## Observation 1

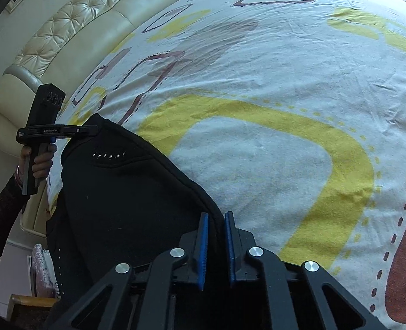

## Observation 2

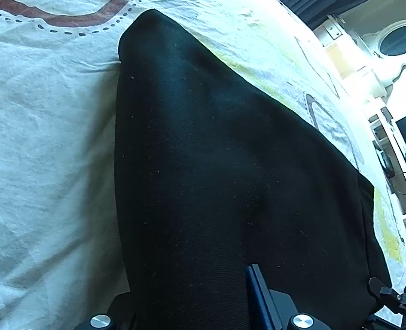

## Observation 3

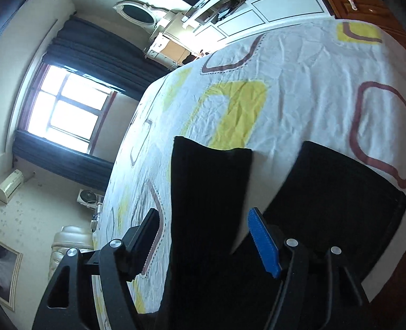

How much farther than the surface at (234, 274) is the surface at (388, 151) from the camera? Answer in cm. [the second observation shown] 171.8 cm
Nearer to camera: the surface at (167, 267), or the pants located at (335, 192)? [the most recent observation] The pants located at (335, 192)
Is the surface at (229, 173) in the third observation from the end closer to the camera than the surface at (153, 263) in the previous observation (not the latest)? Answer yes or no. No
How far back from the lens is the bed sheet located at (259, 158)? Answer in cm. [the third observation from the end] 12.2 cm
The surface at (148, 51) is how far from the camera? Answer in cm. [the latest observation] 214.3 cm
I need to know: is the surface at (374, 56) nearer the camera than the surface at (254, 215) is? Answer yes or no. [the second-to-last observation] No
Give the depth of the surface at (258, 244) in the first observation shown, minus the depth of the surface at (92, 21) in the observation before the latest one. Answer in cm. -10.1 cm
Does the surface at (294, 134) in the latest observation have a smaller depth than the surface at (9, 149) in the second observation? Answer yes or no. No
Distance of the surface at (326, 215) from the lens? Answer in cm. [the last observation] 11.2 cm
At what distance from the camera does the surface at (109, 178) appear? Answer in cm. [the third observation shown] 286.0 cm
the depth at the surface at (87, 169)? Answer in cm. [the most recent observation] 257.0 cm
